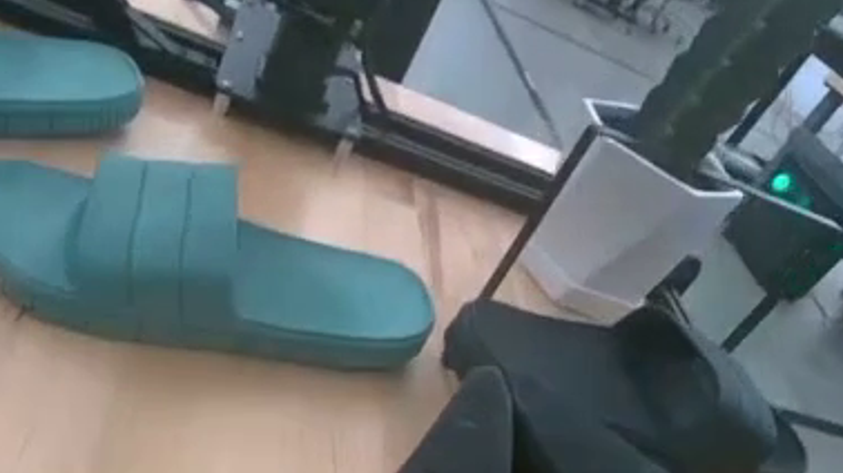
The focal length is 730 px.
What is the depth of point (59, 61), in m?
0.466
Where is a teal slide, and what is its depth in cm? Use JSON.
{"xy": [126, 253], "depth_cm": 35.1}
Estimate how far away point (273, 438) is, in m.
0.369
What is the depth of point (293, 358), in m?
0.405
